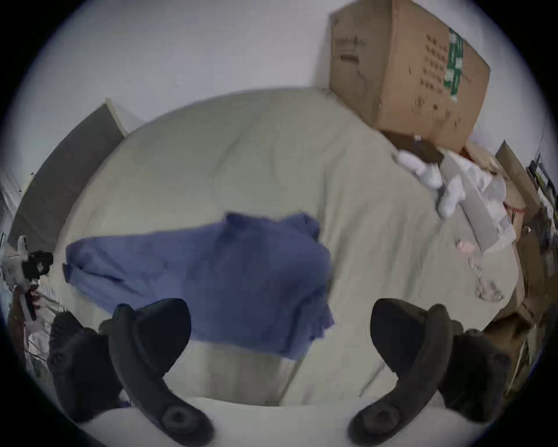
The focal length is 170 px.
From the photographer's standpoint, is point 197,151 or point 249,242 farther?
point 197,151

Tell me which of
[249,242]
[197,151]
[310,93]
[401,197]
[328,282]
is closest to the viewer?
[328,282]

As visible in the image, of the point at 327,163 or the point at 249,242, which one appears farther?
the point at 327,163

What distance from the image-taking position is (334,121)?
0.452 metres

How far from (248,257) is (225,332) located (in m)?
0.106

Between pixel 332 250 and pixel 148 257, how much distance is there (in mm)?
300

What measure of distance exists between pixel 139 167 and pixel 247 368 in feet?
1.956

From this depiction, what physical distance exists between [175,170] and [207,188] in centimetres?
14.3

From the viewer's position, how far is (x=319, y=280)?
7.91 inches

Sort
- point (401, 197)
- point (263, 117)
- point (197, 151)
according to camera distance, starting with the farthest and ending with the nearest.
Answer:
point (263, 117) > point (197, 151) > point (401, 197)

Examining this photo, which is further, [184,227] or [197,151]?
[197,151]

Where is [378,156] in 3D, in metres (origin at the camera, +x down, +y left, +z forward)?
(-0.170, -0.250, 0.344)

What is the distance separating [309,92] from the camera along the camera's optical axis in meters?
0.695

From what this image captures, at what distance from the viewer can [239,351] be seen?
0.160m

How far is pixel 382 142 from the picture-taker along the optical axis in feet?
1.269

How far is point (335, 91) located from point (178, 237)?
92.7cm

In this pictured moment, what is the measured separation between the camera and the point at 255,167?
1.055ft

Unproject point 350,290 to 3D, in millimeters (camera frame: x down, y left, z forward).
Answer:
(86, -93, 191)

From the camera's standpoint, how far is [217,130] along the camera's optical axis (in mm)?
445

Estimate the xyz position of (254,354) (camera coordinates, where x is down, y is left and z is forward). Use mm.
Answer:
(158, 30, 158)

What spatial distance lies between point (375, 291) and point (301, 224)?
0.475ft

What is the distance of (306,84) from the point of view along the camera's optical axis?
29.06 inches

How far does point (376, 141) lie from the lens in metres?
0.386
